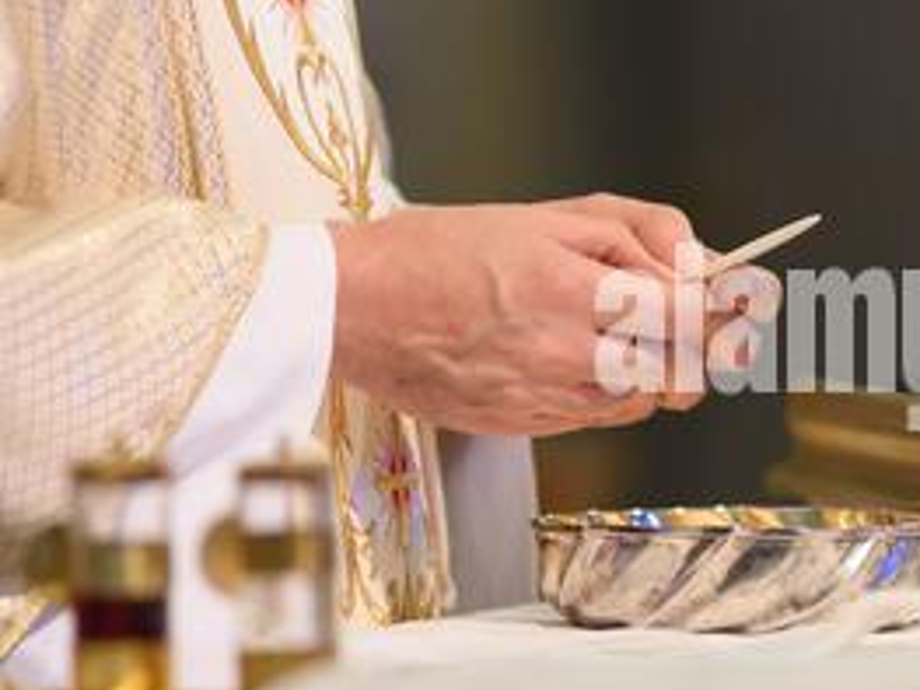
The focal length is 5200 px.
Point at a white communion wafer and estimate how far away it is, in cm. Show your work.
Pixel: (760, 246)
Endpoints: (704, 274), (820, 218)
Size in pixels = sqrt((820 - 704)^2 + (274 - 218)^2) = 129 px
True size: about 5.0 cm
Depth = focal length * true size / size in pixels = 5200 * 5.0 / 129 = 201.6 cm
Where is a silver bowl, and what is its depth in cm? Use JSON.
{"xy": [729, 565], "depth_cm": 207.2}
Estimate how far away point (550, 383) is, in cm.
215.5
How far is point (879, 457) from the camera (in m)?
2.400
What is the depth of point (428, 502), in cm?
243.4
